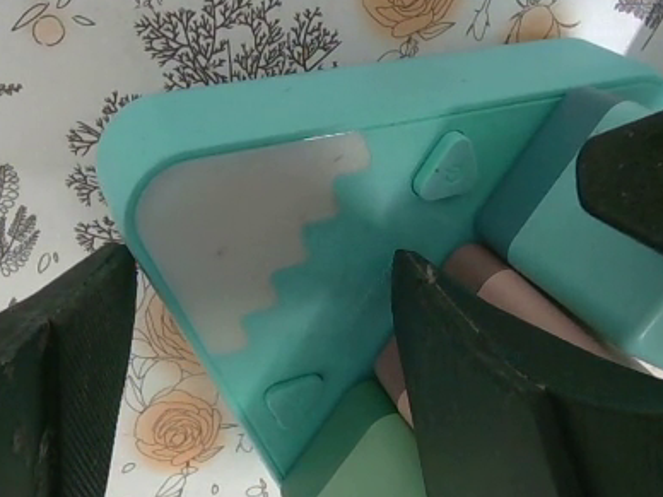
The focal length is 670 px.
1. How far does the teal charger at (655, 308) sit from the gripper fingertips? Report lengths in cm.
7.7 cm
